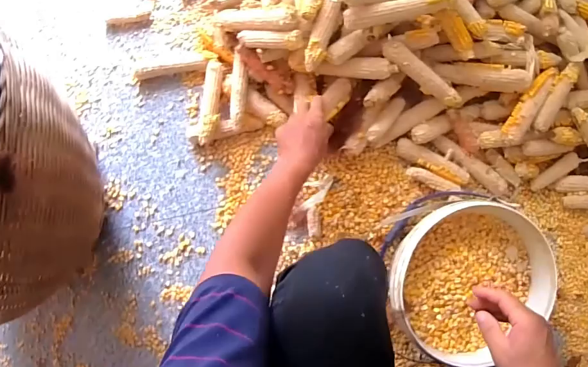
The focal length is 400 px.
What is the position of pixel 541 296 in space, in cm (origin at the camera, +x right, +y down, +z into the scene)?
(38.0, 19.0, 52.0)

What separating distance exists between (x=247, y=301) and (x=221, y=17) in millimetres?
624

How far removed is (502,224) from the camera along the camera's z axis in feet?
1.879

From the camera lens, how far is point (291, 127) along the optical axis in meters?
0.649

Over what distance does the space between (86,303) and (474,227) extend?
0.859 metres

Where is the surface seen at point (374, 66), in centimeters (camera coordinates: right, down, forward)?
(13.9, -21.0, 67.8)

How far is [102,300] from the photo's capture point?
81.6cm

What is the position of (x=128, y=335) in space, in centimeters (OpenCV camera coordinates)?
(-39.8, 33.8, 80.2)

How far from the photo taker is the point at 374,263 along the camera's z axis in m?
0.384

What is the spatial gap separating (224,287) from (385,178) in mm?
501

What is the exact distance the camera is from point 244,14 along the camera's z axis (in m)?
0.728

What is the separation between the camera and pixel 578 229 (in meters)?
0.711

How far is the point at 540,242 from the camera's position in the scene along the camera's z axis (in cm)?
52.0

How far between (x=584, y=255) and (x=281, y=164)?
70.6cm

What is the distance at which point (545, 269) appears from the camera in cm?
51.8

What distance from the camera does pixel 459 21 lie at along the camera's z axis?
2.105 ft
